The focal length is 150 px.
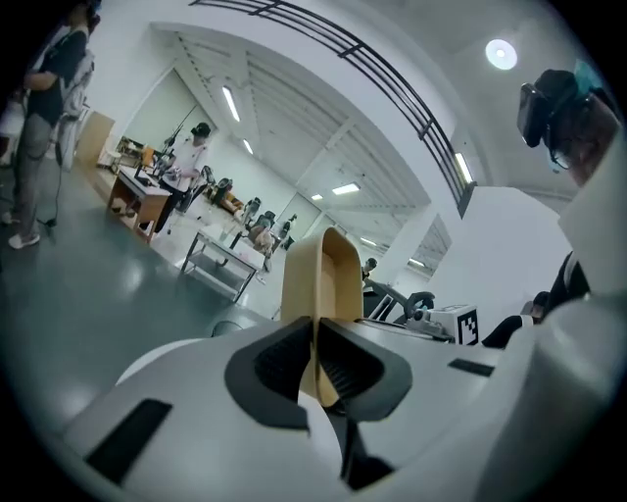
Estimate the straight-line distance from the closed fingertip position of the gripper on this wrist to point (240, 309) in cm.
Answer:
155.9

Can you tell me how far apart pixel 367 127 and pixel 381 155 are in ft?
2.288

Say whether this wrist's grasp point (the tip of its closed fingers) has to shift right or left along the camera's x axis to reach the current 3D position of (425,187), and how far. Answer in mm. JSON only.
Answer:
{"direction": "right", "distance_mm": 1426}

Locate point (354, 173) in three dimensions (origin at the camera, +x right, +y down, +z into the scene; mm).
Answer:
(862, -1563, 2848)

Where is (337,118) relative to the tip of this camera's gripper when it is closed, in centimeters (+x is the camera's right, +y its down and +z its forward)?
(34.0, -189.2, 158.1)

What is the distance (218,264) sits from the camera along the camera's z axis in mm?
1527

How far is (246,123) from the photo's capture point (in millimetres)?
3236

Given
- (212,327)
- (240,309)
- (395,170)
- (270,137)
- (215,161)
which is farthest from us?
(215,161)

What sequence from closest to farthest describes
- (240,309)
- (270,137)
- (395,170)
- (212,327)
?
(212,327), (240,309), (395,170), (270,137)

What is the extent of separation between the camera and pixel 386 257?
6.032 feet

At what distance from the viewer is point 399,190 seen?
2.347 metres

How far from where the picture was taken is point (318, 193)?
4750mm

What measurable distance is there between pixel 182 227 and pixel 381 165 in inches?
143.81

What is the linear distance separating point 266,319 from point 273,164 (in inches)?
200.76

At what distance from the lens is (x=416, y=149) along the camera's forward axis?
1.377 m

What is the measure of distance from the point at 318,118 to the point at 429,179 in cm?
186.6

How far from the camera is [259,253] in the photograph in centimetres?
170.5

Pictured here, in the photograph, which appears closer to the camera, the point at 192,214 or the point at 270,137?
the point at 192,214

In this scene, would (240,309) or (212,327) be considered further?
(240,309)

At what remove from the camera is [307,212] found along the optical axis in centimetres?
532.0

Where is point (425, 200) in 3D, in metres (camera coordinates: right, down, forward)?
(1.548, -0.649, 1.699)

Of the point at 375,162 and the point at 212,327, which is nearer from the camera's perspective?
the point at 212,327

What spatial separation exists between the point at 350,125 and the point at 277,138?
8.753 ft

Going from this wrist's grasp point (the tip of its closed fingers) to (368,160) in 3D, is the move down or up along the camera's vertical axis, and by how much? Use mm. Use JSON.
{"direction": "up", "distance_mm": 1512}

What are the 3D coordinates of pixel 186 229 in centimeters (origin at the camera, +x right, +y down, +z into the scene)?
(-236.7, -33.4, 227.8)

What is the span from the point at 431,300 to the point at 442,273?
1.912 metres

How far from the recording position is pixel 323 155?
261.5 centimetres
